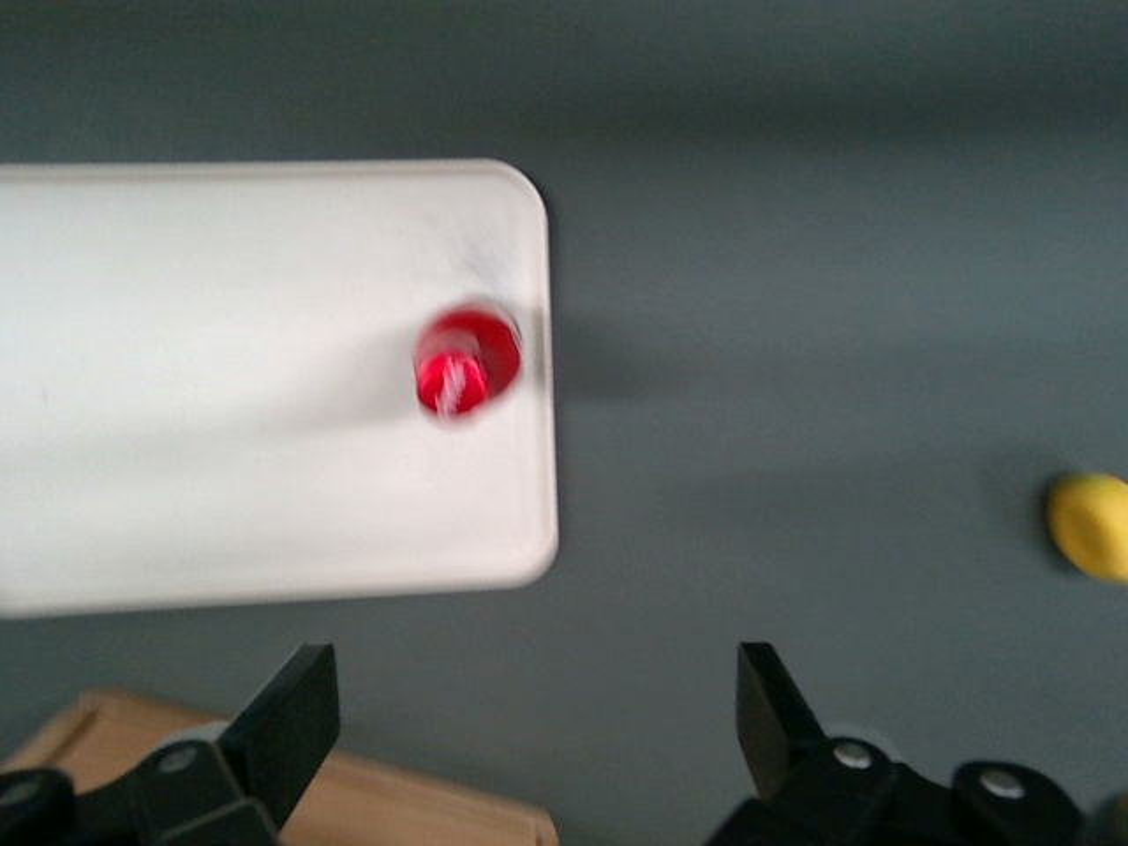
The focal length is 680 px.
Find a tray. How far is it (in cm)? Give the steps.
Location: (210, 355)
Edges: (274, 164), (279, 600)
Apparent size = sqrt((279 - 274)^2 + (600 - 164)^2) = 436 px
Physical size ≈ 27.2 cm
Distance from the camera = focal length * physical size / apparent size = 680 * 27.2 / 436 = 42.4 cm
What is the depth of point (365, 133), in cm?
38.9
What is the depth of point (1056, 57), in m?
0.420
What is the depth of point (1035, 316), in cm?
45.7
